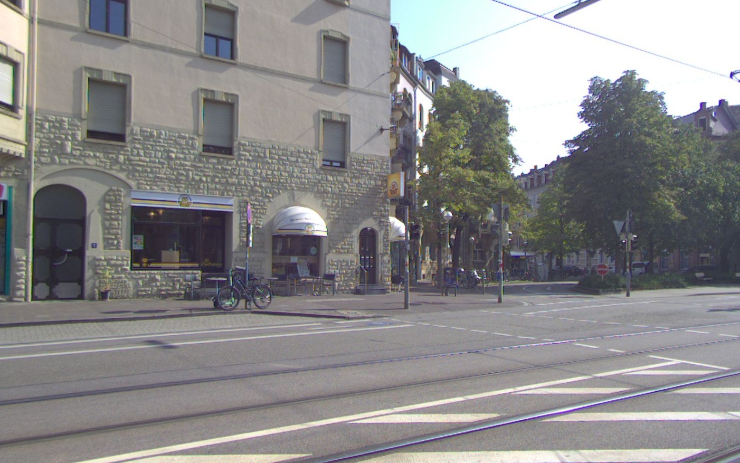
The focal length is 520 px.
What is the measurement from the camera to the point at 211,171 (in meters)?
19.0

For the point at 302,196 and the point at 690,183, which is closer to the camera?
the point at 302,196

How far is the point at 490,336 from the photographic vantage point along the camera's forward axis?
9.78 meters

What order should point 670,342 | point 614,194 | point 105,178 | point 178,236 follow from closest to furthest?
point 670,342, point 105,178, point 178,236, point 614,194

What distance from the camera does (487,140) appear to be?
3717cm

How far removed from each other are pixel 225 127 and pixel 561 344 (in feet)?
48.8

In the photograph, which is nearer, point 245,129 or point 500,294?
point 245,129

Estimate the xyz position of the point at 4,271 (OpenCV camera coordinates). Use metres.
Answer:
(-11.05, 1.15, 15.25)

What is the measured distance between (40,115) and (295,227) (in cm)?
901

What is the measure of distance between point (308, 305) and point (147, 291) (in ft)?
19.7

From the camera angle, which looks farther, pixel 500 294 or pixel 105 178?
pixel 500 294

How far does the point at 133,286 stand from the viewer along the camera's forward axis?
17.3 meters

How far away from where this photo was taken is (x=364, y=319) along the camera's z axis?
550 inches

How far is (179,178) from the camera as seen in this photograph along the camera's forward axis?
1837 cm

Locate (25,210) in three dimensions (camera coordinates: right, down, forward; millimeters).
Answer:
(-10596, -630, 15582)

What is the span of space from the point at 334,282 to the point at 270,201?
168 inches

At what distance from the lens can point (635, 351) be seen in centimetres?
838

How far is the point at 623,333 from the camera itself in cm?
1048

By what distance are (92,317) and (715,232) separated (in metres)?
48.7

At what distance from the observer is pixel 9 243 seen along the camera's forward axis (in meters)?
15.3

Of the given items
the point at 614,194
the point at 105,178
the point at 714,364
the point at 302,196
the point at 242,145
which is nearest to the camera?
the point at 714,364

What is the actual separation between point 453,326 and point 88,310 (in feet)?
31.0

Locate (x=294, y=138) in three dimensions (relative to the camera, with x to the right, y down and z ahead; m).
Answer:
(-3.07, -3.63, 21.10)
